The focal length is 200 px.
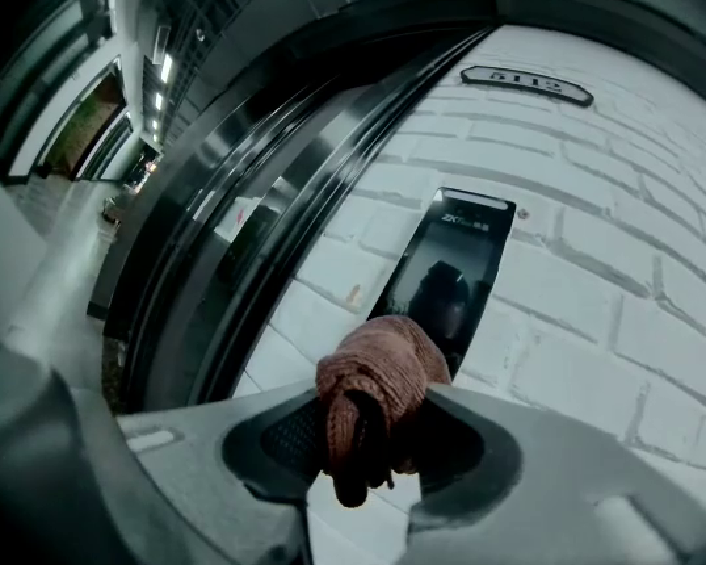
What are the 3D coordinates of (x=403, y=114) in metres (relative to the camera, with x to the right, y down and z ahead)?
(0.075, -0.271, 0.255)

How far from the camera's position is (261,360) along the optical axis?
210 mm

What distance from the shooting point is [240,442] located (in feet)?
0.147

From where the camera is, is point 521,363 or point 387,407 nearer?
point 387,407

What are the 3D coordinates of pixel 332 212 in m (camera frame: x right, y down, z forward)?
(-0.026, -0.085, 0.234)

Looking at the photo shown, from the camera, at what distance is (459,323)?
117 millimetres

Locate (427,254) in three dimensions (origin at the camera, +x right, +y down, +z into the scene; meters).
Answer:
(0.057, -0.022, 0.145)

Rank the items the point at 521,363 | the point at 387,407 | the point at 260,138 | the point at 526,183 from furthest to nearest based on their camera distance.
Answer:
the point at 260,138 → the point at 526,183 → the point at 521,363 → the point at 387,407

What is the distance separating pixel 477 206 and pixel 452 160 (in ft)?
0.335

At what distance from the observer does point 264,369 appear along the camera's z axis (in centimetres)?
20.5

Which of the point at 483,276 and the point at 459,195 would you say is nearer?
the point at 483,276

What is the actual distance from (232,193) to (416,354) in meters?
1.103

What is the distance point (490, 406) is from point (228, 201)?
1.131 meters

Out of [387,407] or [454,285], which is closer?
[387,407]

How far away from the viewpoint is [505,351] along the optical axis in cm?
11.8

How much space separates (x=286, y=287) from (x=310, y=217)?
8.5 centimetres

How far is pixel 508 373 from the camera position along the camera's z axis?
0.368ft

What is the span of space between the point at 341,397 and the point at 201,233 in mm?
1061

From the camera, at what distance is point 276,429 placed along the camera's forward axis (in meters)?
0.059

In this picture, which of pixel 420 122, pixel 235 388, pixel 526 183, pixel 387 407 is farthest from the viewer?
pixel 420 122

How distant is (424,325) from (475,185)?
162 mm

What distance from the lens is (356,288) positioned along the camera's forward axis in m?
0.191

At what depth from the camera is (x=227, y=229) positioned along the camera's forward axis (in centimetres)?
77.2
